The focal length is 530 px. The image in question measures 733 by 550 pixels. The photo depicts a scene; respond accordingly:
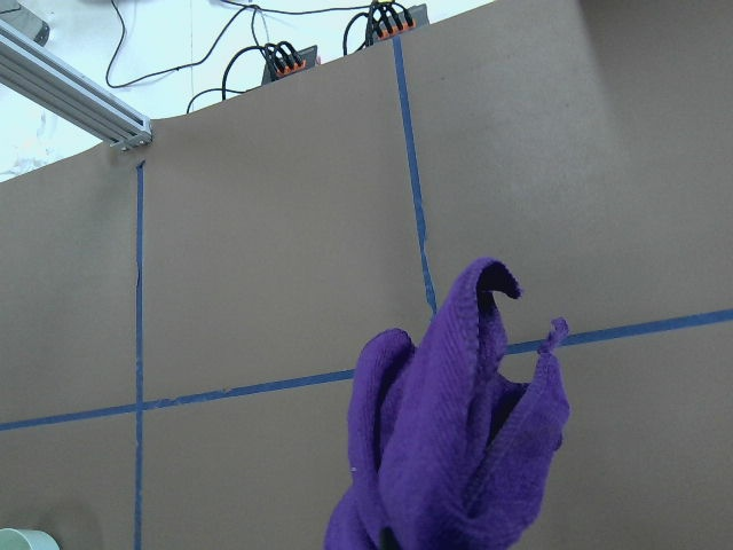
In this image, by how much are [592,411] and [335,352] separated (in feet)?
0.88

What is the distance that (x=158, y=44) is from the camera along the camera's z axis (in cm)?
98.5

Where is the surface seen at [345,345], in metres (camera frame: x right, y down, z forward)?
(-0.025, 0.081, 0.591)

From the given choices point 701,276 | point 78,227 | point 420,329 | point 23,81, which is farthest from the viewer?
point 78,227

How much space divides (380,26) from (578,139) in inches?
13.64

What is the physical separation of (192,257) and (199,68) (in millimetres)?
415

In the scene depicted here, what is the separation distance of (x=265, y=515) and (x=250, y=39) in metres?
0.74

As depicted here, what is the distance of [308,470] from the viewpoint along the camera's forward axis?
574 millimetres

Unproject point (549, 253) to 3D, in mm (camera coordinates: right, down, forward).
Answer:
(182, -20, 533)

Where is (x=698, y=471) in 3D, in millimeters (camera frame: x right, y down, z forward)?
(280, 168, 447)

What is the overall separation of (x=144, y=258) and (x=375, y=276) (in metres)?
0.34

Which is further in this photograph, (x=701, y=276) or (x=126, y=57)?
(x=126, y=57)

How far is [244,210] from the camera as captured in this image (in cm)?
68.3

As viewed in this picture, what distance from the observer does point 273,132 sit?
0.69m

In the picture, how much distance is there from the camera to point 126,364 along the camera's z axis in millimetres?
698

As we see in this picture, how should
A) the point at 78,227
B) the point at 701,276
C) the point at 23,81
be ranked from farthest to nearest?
the point at 78,227
the point at 23,81
the point at 701,276

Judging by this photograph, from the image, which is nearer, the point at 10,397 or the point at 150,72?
the point at 10,397

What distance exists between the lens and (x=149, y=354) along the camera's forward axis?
68.7cm

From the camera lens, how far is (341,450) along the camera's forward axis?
565 mm

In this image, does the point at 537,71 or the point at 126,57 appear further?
the point at 126,57

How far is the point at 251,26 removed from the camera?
2.973ft

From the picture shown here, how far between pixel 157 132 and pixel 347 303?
40.9 cm

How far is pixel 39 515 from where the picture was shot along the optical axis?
0.69 metres
